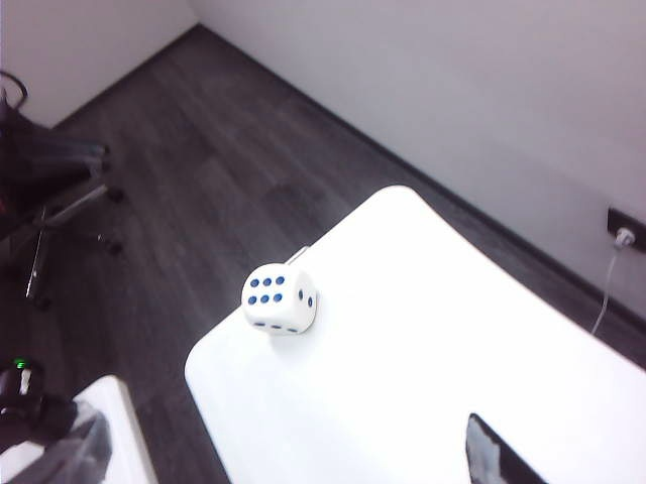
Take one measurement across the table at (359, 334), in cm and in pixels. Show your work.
True span ≈ 53.8 cm
Edge pixels: (207, 334), (589, 334)
Span in the image = 589 - 207 = 382 px
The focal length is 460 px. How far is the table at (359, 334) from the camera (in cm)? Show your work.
Depth = focal length * true span / span in the image = 460 * 53.8 / 382 = 64.8 cm
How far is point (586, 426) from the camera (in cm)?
47.7
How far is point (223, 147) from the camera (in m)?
2.456
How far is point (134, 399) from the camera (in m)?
1.718
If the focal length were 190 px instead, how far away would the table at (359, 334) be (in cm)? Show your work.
Depth = focal length * true span / span in the image = 190 * 53.8 / 382 = 26.8 cm
